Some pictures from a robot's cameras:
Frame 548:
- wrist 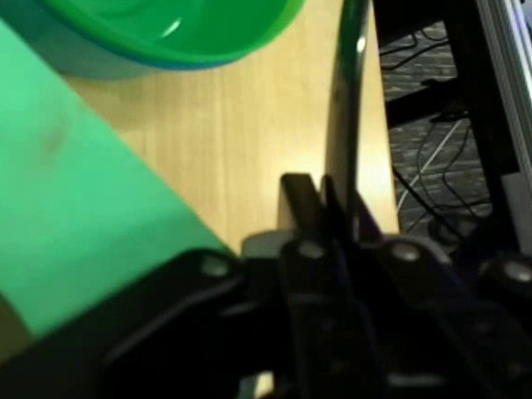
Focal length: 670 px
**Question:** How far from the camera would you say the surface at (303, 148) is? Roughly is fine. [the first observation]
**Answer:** 28 cm.

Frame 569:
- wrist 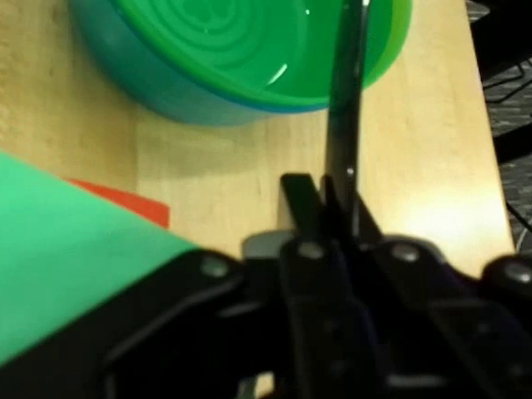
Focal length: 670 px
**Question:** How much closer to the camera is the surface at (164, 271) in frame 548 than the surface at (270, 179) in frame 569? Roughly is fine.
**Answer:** 14 cm.

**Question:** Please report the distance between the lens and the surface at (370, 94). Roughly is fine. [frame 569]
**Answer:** 30 cm.

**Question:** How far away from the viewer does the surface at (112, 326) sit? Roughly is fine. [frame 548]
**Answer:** 10 cm.

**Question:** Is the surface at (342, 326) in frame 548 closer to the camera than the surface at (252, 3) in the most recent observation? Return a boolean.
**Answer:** True

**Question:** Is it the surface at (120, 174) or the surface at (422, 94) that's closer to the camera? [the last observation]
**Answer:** The surface at (120, 174).

